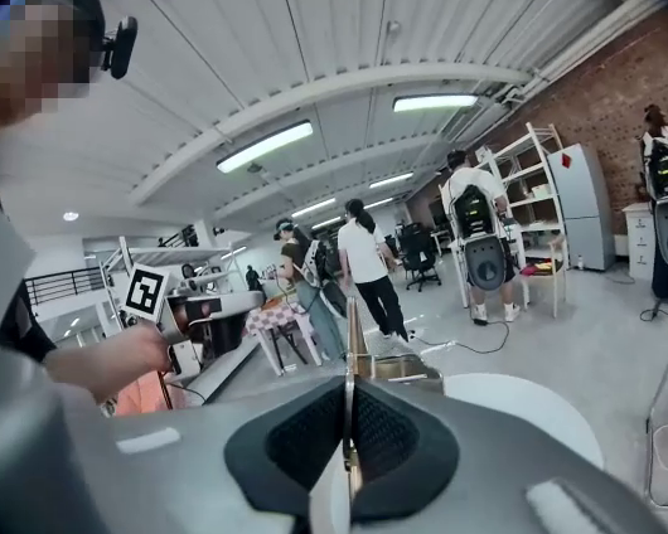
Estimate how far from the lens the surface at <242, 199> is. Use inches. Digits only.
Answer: 141.4
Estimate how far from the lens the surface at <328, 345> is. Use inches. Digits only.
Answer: 75.1
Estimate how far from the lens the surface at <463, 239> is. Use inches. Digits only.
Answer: 53.7
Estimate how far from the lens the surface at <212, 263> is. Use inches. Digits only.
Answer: 127.7
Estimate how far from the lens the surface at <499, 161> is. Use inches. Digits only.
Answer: 96.0
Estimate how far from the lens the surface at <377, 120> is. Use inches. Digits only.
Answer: 99.4
